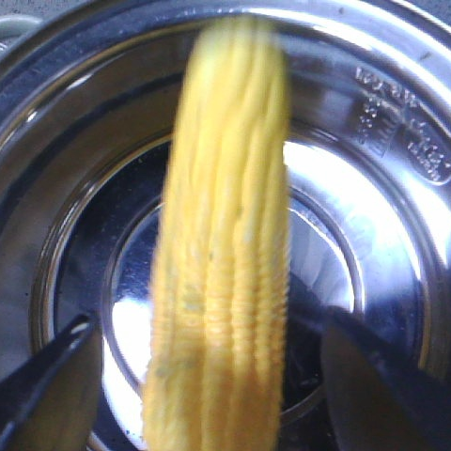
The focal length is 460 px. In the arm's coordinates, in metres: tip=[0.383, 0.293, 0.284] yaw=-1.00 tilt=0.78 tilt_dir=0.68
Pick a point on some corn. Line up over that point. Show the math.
Corn: at (211, 390)
Where the gripper would land: (217, 347)
Error right in the image ≈ -0.002 m
Error up in the image ≈ -0.011 m
Image right, in the arm's axes = (cos(yaw), sin(yaw)) = (cos(-1.00), sin(-1.00)) = (0.540, -0.841)
Image up, in the arm's axes = (-sin(yaw), cos(yaw)) = (0.841, 0.540)
Move = error right × image right + error up × image up = -0.002 × (0.540, -0.841) + (-0.011) × (0.841, 0.540) = (-0.010, -0.004) m
Target = tip + move = (0.383, 0.293) + (-0.010, -0.004) = (0.373, 0.289) m
Distance to move = √((-0.010)² + (-0.004)²) = 0.011 m
Lined up already (within 0.02 m)? 0.011 < 0.02, so yes
